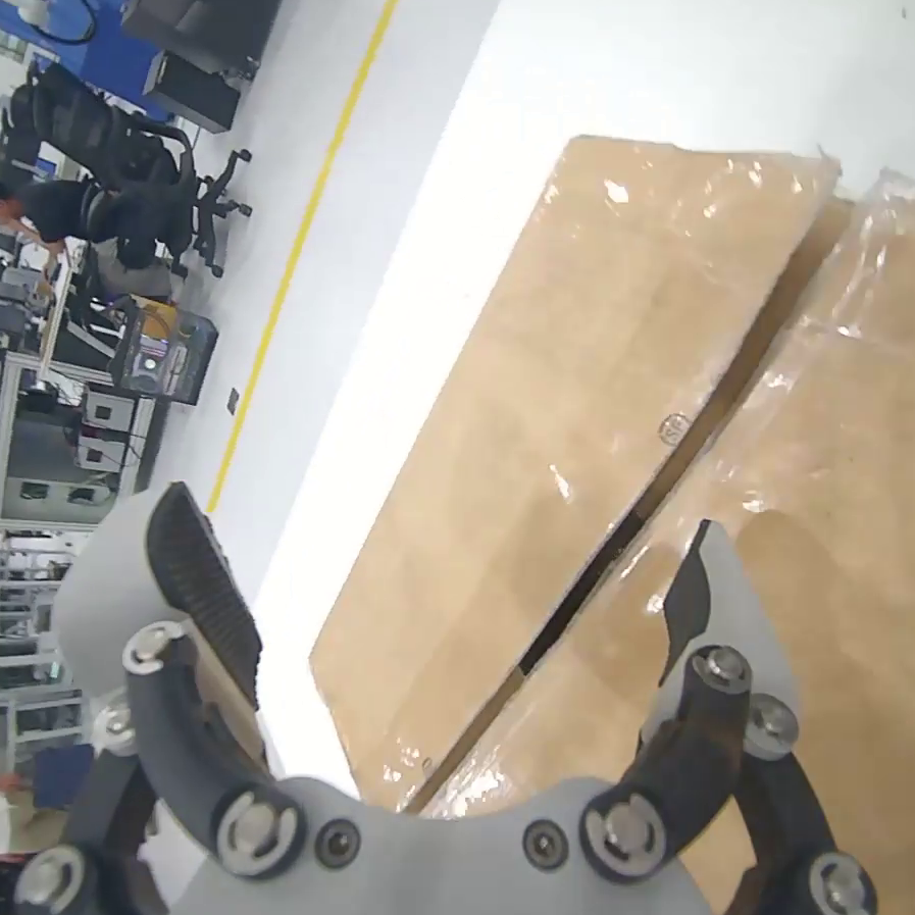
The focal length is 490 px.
The brown cardboard box seen at x=640, y=272 — how long is it? -> Best guess, 31.3 centimeters.
Checking: how far is the brown cardboard box seen at x=640, y=272 from my camera right now? -> That's 16.9 centimeters.
